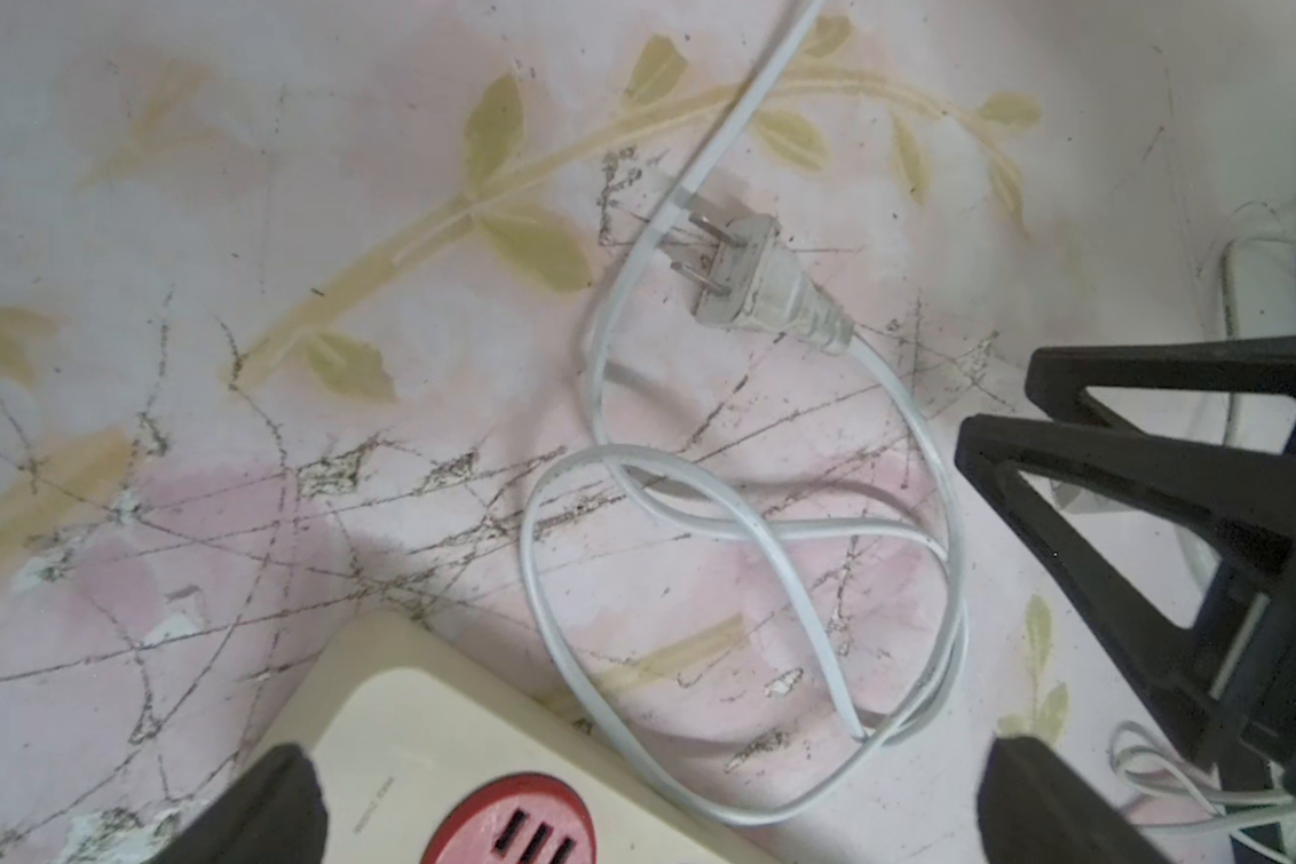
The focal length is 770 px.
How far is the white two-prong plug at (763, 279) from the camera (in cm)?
19.4
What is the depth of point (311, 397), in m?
0.16
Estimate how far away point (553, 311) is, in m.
0.19
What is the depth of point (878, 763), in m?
0.23
